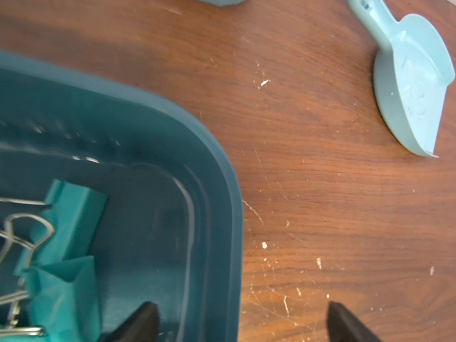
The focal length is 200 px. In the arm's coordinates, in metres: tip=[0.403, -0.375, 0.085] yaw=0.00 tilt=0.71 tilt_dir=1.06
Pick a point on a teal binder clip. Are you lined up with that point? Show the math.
Teal binder clip: at (77, 203)
Spot straight below the gripper: (208, 273)
Gap right in the picture ≈ -0.078 m
Gap up in the picture ≈ 0.045 m
Picture right, in the arm's axes = (cos(yaw), sin(yaw)) = (cos(0.00), sin(0.00)) = (1.000, 0.000)
Picture up, in the arm's axes = (-sin(yaw), cos(yaw)) = (0.000, 1.000)
Move = gap right * picture right + gap up * picture up = -0.078 * (1.000, 0.000) + 0.045 * (0.000, 1.000) = (-0.078, 0.045) m
Target = tip + move = (0.403, -0.375) + (-0.078, 0.045) = (0.325, -0.330) m
Length of the move = sqrt((-0.078)^2 + 0.045^2) = 0.090 m
Lined up (within 0.02 m)? 0.090 >= 0.02, so no
